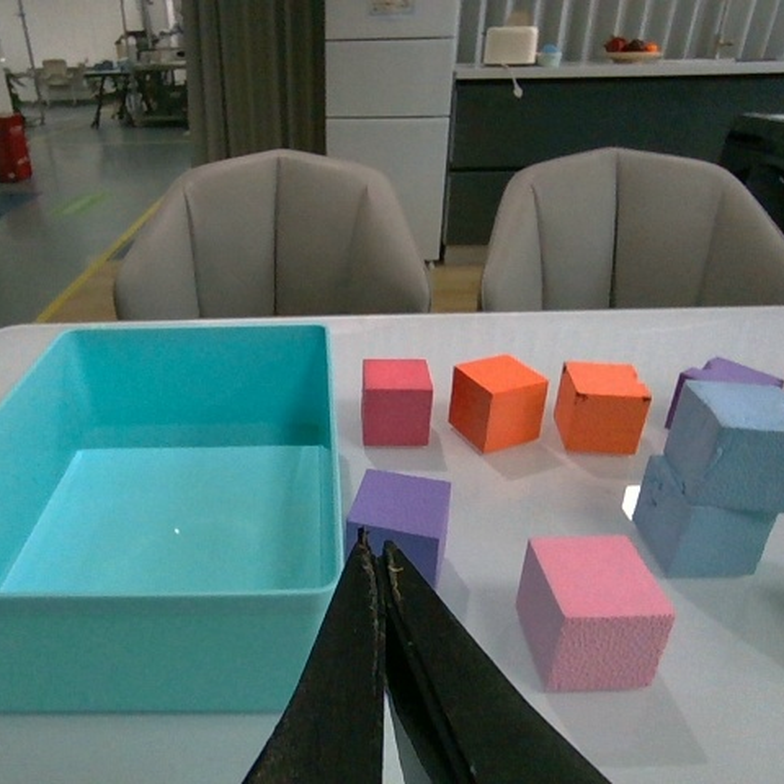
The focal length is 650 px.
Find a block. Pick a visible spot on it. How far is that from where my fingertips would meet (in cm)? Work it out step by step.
Where the fingertips would meet: at (355, 539), depth ≈ 10.2 cm
Block: at (595, 613), depth ≈ 33.5 cm
Forward = object depth - fingertip depth = 33.5 - 10.2 = 23.3 cm
Right of the fingertips ≈ 14.5 cm
Down from the fingertips ≈ 8.8 cm
Straight-line distance = √(forward² + right² + down²) = √(23.3² + 14.5² + 8.8²) = 28.8 cm
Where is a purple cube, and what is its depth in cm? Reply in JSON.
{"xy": [402, 507], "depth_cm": 41.3}
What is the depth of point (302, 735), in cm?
6.3
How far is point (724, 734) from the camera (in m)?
0.34
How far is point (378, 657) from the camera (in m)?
0.07
